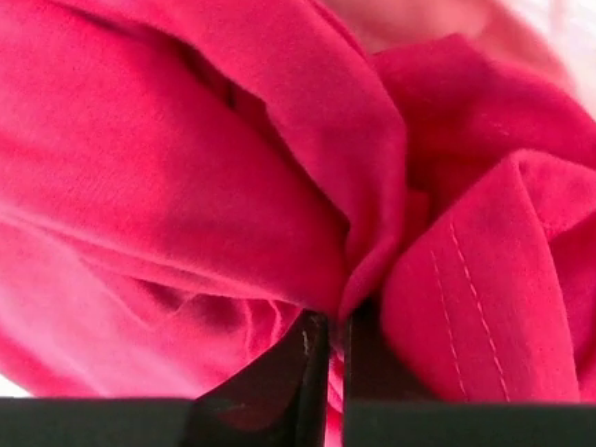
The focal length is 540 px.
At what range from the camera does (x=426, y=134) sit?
122mm

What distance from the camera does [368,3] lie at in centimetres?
12.5

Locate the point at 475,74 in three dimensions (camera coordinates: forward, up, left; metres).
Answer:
(0.114, 0.032, -0.038)

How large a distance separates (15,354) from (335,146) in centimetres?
14.6

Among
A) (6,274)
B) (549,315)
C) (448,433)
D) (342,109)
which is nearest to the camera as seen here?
(448,433)

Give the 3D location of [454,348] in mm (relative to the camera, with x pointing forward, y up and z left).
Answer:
(96, -23, -29)

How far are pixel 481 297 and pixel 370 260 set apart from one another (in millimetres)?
27

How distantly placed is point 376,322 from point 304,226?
28 mm

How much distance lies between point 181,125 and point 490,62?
2.79 inches

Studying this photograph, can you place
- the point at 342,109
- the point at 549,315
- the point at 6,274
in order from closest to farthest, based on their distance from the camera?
the point at 549,315 < the point at 342,109 < the point at 6,274

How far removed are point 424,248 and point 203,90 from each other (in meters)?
0.065

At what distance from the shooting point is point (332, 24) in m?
0.121

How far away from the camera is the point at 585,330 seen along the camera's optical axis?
0.114 meters

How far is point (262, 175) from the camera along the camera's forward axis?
12.9cm

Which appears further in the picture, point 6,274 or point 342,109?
point 6,274

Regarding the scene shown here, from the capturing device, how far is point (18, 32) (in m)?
0.134

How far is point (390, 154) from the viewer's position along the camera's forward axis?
4.60 inches

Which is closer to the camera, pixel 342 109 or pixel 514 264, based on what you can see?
pixel 514 264

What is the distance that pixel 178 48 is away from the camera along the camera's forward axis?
0.435ft

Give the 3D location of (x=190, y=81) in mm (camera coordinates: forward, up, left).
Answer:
(132, 33, 25)

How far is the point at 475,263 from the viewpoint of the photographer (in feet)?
0.323

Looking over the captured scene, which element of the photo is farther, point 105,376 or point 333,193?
point 105,376

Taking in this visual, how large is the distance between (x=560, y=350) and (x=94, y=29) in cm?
12.1
